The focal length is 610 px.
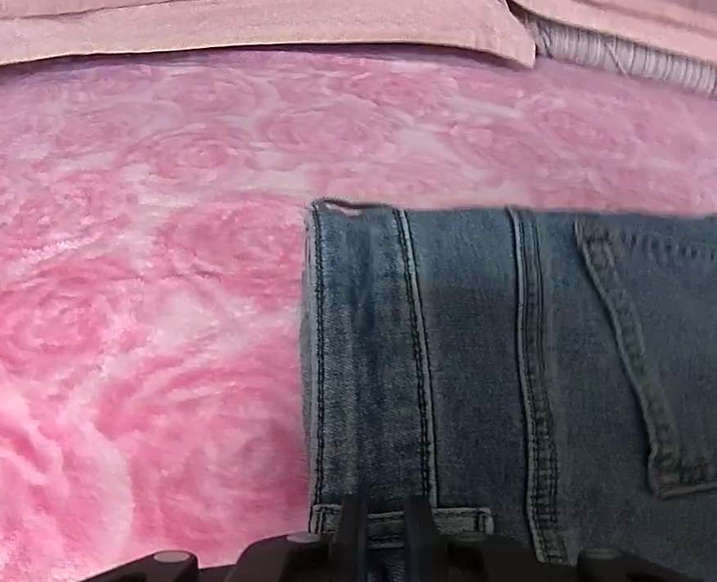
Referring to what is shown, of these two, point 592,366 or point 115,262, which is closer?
point 592,366

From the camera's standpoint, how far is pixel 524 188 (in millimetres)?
450

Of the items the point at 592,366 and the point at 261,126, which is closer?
the point at 592,366

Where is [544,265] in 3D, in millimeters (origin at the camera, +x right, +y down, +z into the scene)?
(71, -11, 228)

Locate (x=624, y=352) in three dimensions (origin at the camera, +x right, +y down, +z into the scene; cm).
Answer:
(9.8, 2.1, 20.9)

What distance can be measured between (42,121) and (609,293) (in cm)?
52.1

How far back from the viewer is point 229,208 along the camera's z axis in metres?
0.387

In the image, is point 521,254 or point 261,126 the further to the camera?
point 261,126

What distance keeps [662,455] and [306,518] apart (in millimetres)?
127

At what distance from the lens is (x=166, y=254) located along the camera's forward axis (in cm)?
33.7

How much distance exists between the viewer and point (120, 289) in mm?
306

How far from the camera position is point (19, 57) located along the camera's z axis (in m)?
0.592

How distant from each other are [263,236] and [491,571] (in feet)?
0.967

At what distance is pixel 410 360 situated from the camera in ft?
0.641

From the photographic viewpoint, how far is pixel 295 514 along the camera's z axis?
204 millimetres

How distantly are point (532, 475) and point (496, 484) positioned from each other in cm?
1.3

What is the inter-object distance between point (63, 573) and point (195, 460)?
6.7 cm

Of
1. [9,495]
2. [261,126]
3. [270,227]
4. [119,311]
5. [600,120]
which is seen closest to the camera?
[9,495]

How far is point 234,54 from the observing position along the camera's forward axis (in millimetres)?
657

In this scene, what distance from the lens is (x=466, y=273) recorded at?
22.1 centimetres

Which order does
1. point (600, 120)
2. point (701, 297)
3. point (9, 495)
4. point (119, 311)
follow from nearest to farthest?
point (9, 495) → point (701, 297) → point (119, 311) → point (600, 120)

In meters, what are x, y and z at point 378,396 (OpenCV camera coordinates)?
(0.006, 0.032, 0.188)

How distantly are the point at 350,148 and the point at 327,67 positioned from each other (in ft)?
0.665
